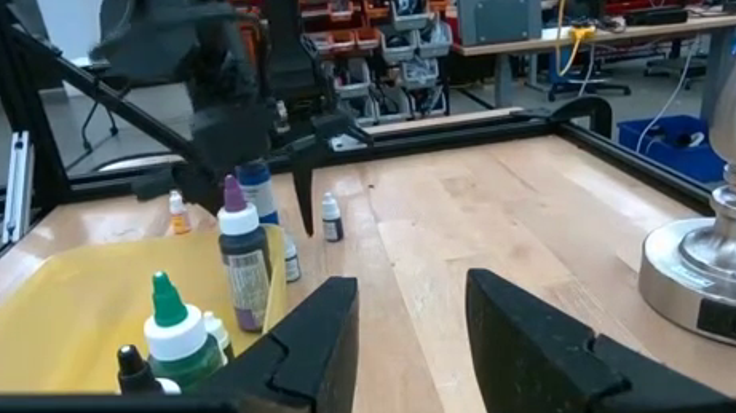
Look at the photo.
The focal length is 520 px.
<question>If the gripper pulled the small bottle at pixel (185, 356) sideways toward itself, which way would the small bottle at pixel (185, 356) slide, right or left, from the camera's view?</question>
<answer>right</answer>
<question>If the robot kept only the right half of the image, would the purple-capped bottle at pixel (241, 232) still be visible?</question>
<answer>no</answer>
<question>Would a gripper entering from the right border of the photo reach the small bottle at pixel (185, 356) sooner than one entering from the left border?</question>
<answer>no</answer>
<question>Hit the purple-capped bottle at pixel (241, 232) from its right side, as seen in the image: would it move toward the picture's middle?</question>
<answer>no</answer>
